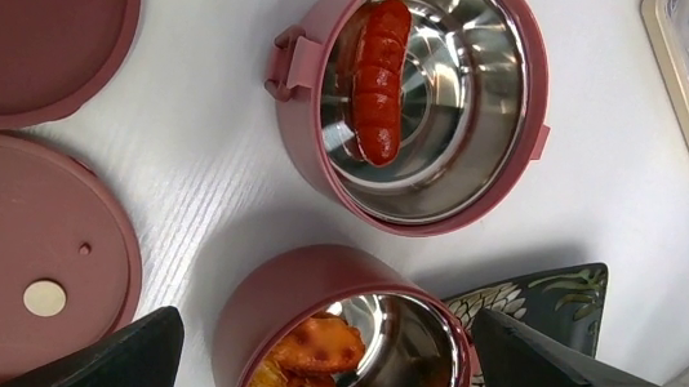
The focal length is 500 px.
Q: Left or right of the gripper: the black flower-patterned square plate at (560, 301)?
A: That's right.
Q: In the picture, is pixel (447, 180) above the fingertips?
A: Yes.
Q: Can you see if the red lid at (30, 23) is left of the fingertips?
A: Yes.
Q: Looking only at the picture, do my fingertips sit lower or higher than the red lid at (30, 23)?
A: The fingertips are lower in the picture.
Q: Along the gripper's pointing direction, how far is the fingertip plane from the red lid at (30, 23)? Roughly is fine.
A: 15 centimetres or so.
